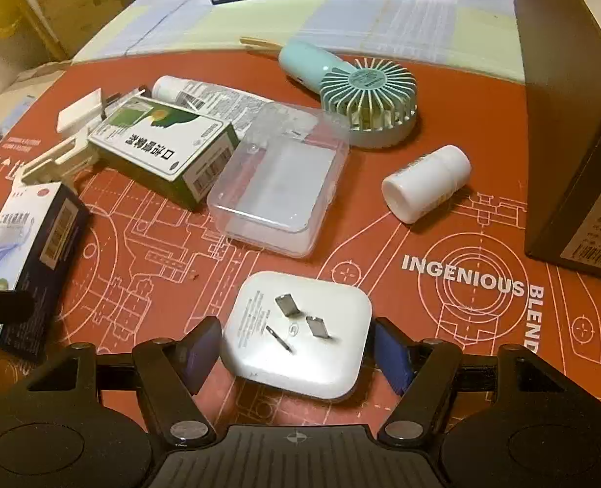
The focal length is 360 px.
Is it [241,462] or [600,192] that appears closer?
[241,462]

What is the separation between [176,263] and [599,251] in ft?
0.755

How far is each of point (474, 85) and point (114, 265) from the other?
290 millimetres

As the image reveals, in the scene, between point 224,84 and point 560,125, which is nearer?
point 560,125

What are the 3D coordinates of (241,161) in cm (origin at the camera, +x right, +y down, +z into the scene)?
(-3.5, -4.9, 21.1)

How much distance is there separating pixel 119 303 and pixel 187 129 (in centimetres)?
11.7

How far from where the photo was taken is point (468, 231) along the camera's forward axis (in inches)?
7.29

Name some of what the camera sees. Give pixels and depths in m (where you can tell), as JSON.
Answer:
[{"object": "white square plug adapter", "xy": [297, 333], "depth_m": 0.128}, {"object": "tube", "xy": [198, 93], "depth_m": 0.257}, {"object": "clear plastic case", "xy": [282, 182]}, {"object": "tall dark open box", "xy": [600, 153], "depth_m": 0.097}, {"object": "teal hand fan", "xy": [360, 93], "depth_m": 0.207}, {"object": "white bottle", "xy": [429, 182], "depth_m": 0.177}]

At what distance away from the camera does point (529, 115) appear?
0.215 m

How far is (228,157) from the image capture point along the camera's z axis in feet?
0.747

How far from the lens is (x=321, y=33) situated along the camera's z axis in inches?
12.20

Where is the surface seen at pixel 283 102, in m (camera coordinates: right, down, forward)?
(-0.013, -0.106, 0.261)

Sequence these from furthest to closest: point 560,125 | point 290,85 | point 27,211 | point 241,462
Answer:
point 290,85 → point 27,211 → point 560,125 → point 241,462

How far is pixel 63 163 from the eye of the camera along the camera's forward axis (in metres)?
0.240

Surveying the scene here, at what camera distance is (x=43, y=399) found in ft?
0.184

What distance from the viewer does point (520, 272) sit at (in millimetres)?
167

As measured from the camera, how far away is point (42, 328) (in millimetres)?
187

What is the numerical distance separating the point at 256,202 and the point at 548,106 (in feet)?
0.589
